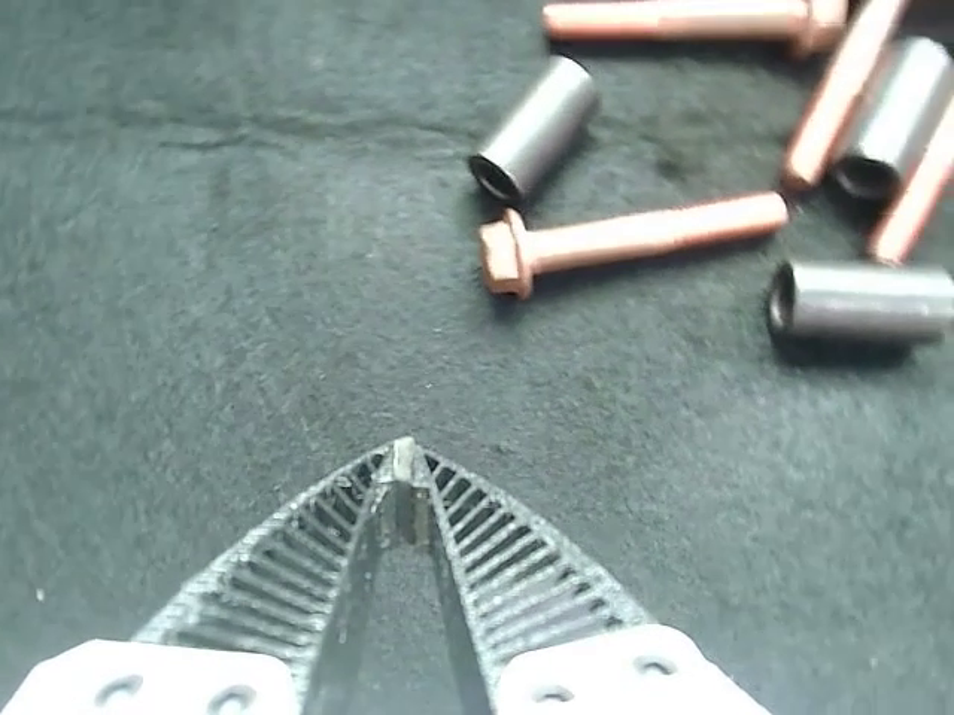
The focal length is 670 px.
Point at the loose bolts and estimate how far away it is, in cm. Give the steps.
Location: (641, 240)
Edge pixels: (482, 256), (760, 235)
Size in the image = sqrt((760 - 482)^2 + (256 - 235)^2) = 279 px
Physical size: about 6.8 cm
Depth = focal length * physical size / size in the image = 670 * 6.8 / 279 = 16.3 cm
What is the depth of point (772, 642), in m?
0.14
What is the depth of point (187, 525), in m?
0.16
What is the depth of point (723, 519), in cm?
14.8
